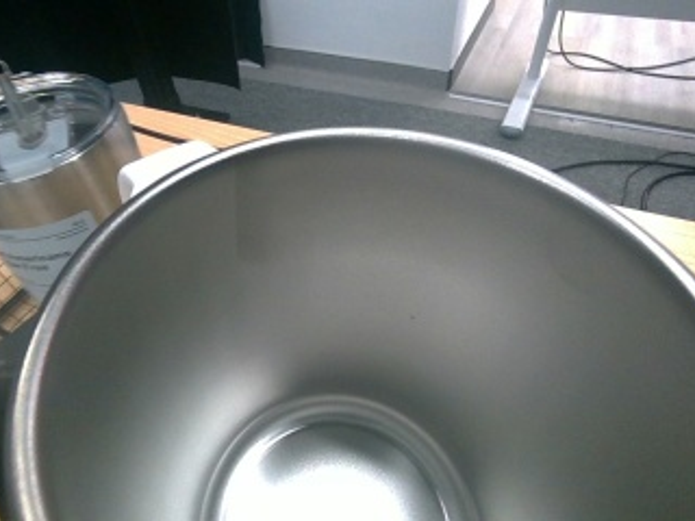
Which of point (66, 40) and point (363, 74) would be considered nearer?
point (66, 40)

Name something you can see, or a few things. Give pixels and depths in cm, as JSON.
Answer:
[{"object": "mug", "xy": [24, 163], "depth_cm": 18.6}]

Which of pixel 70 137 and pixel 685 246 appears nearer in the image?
pixel 70 137

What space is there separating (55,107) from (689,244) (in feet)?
1.40

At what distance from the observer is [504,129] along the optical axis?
1527 millimetres

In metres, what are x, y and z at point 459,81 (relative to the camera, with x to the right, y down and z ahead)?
(0.409, -0.661, 1.771)

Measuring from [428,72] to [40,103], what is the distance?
168.9 cm

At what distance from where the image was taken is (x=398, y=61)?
1761mm

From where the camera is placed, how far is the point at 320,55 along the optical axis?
1853 millimetres

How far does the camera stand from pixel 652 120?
62.81 inches

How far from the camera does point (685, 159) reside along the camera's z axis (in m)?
1.48

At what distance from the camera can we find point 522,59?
73.21 inches

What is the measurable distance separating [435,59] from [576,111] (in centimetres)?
50.9

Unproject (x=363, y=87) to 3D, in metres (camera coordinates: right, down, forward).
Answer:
(0.058, -0.649, 1.780)

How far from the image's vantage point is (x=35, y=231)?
0.20 meters

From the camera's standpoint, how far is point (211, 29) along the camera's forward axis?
1.31 meters

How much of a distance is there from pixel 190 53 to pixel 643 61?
164.6cm
